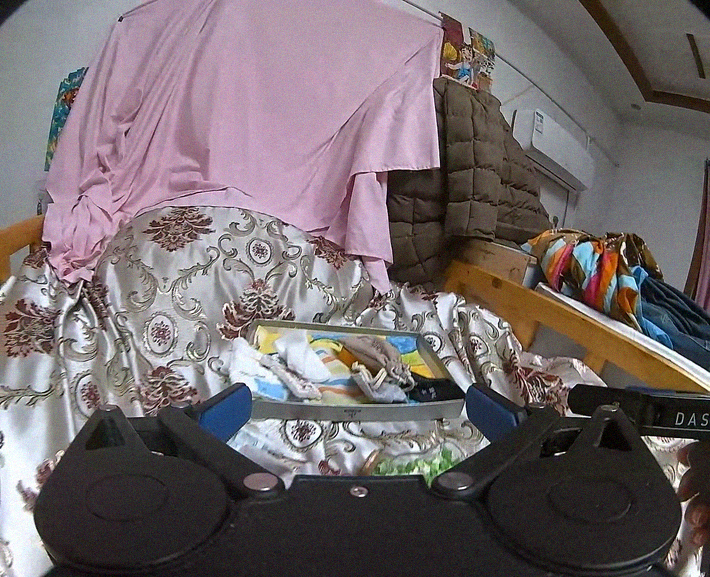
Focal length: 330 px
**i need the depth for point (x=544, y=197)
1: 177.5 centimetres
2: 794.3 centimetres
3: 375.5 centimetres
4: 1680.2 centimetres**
1: 177.5 centimetres

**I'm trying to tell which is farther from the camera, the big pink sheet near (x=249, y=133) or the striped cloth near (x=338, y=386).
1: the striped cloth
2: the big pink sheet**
2: the big pink sheet

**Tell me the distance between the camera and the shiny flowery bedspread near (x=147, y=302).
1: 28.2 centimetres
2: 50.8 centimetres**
2: 50.8 centimetres

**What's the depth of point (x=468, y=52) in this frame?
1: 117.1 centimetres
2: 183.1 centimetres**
1: 117.1 centimetres

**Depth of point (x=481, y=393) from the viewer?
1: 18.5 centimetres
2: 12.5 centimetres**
2: 12.5 centimetres

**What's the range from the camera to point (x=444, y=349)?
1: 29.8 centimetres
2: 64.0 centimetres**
2: 64.0 centimetres

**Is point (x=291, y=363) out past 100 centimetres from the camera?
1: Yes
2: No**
2: No

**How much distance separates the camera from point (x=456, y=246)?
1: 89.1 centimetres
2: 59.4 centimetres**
1: 89.1 centimetres

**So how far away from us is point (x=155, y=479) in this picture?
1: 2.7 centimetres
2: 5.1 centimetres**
2: 5.1 centimetres

